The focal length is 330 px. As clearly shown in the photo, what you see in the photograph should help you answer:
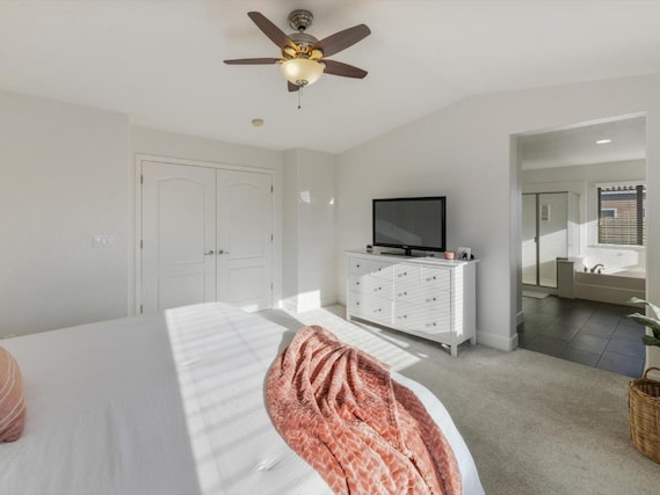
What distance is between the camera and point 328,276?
16.6 ft

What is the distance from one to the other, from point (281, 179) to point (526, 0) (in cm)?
352

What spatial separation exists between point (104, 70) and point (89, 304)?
6.83ft

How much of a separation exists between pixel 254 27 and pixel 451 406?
117 inches

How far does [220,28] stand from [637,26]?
103 inches

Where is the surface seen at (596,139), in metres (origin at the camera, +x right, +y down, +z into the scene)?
(3.27, -1.32, 4.00)

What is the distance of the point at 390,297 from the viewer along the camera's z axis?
12.3ft

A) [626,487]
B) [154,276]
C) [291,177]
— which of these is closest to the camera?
[626,487]

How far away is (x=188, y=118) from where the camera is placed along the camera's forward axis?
351 centimetres

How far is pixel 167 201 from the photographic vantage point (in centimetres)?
386

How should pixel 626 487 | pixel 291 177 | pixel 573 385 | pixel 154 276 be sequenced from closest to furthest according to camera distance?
1. pixel 626 487
2. pixel 573 385
3. pixel 154 276
4. pixel 291 177

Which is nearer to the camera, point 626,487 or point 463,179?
point 626,487

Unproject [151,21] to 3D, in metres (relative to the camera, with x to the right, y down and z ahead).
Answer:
(-1.15, -1.45, 2.11)

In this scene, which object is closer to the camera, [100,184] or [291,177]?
[100,184]

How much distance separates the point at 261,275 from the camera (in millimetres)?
4713

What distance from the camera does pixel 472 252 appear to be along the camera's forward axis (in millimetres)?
3555

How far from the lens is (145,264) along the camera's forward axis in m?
3.74

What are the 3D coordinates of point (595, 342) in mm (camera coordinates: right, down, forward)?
(2782, 994, 3414)

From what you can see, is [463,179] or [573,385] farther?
[463,179]

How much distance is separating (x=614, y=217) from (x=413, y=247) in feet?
14.5

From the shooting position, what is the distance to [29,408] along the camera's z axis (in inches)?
48.7

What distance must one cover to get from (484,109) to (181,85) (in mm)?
2929

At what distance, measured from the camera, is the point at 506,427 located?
2.09 metres
